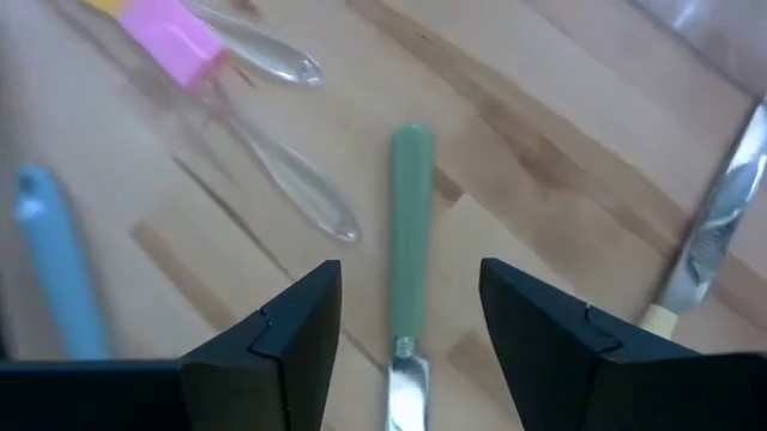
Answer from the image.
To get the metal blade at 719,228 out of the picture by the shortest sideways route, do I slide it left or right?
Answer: right
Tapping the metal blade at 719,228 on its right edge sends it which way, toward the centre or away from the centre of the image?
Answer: toward the centre
